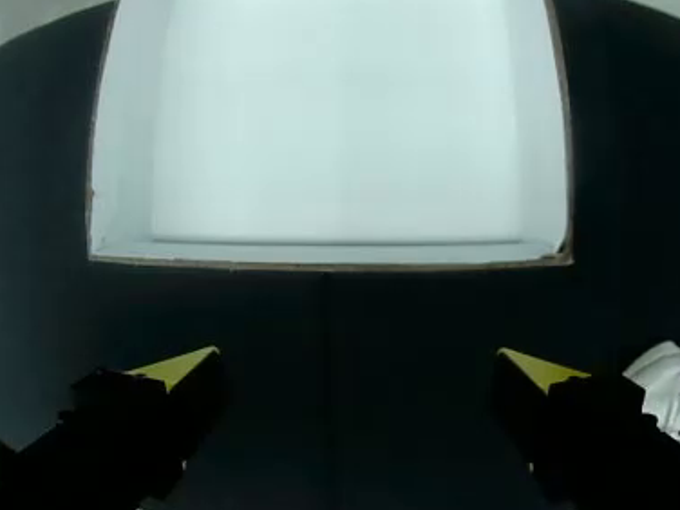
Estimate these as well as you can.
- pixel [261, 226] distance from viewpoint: 0.355 m.
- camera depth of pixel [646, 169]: 0.323 m.
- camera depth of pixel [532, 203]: 0.303 m.
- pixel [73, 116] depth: 0.359 m.
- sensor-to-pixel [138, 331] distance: 0.377 m.
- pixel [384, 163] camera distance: 0.342 m.
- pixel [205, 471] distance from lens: 0.393 m.
